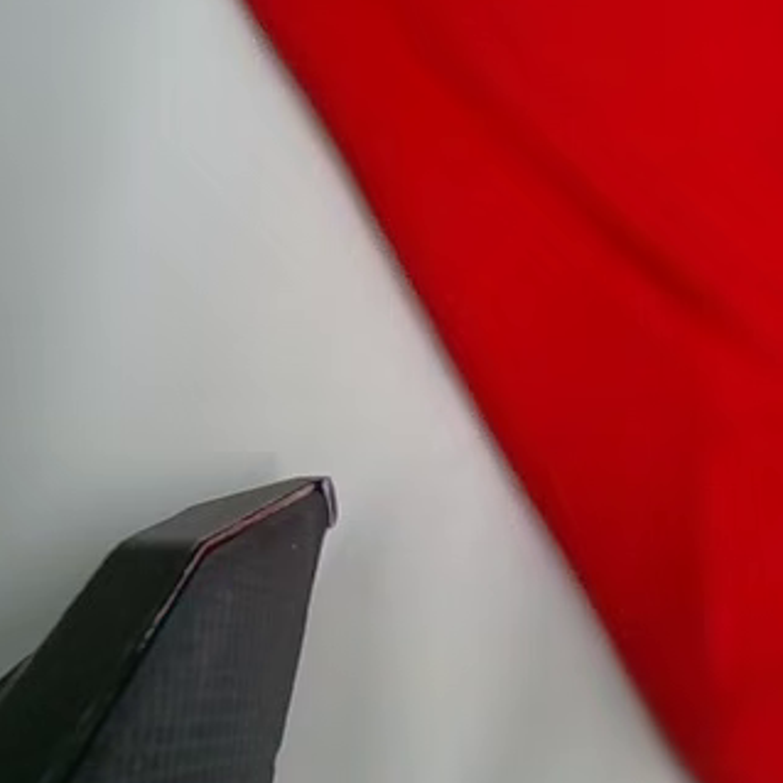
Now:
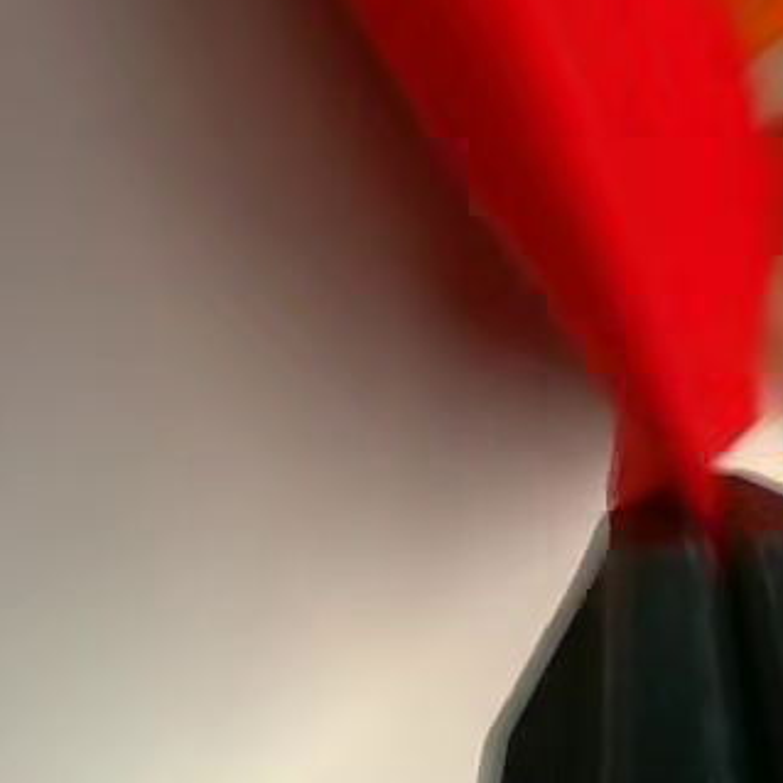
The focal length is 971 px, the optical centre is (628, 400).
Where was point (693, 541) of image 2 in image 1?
on the gripper
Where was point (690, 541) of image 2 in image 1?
on the gripper
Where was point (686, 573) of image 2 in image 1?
on the gripper
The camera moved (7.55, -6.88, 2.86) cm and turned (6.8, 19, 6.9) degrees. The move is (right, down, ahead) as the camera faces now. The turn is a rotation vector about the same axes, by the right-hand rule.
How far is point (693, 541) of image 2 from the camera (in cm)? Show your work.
Same point in image 1: it moves with the camera, so can't triangulate
Estimated depth ≈ 7.5 cm
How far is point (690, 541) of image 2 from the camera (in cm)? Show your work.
Same point in image 1: it moves with the camera, so can't triangulate
Estimated depth ≈ 7.5 cm
